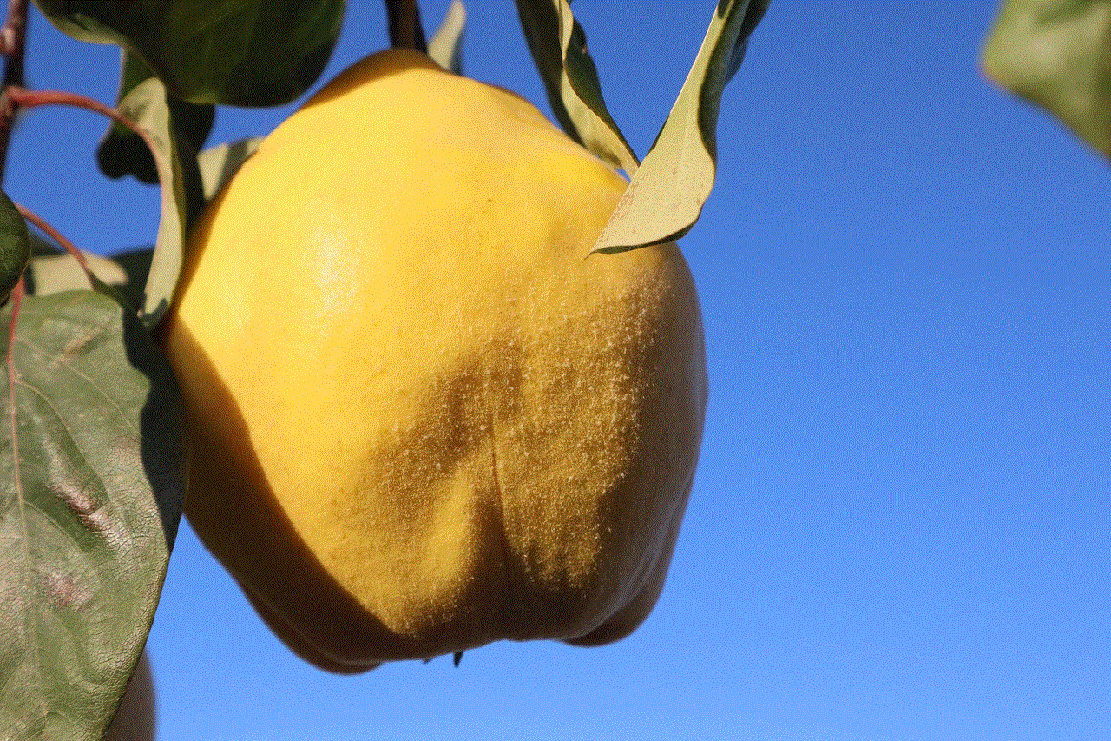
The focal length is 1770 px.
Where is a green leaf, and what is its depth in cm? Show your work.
Location: (173, 194)
Edges: (154, 78), (157, 323)
Size in the image = sqrt((157 - 154)^2 + (323 - 78)^2) = 245 px
Physical size: about 4.2 cm
Distance from the camera = focal length * physical size / size in the image = 1770 * 4.2 / 245 = 30.3 cm
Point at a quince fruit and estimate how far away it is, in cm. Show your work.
Location: (433, 380)
Edges: (353, 68), (500, 638)
Size in the image = sqrt((500 - 353)^2 + (638 - 68)^2) = 589 px
Physical size: about 8.9 cm
Distance from the camera = focal length * physical size / size in the image = 1770 * 8.9 / 589 = 26.7 cm
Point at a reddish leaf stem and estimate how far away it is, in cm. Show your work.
Location: (75, 102)
Edges: (8, 88), (149, 133)
Size in the image = sqrt((149 - 8)^2 + (133 - 88)^2) = 148 px
Physical size: about 2.6 cm
Distance from the camera = focal length * physical size / size in the image = 1770 * 2.6 / 148 = 31.1 cm
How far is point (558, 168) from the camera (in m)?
0.277
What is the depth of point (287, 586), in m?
0.275
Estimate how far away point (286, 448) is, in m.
0.266
